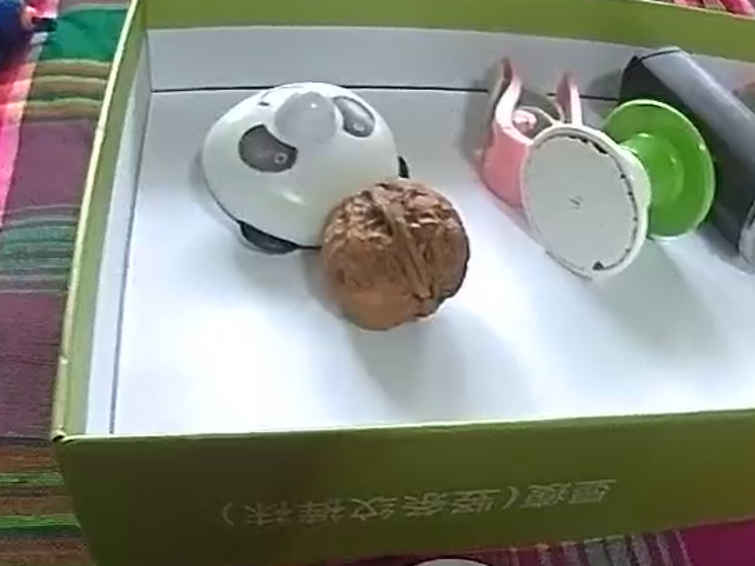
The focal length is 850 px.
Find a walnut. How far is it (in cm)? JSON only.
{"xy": [395, 240], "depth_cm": 15.4}
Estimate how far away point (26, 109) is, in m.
0.20
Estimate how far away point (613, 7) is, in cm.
21.4
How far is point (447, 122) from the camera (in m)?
0.22
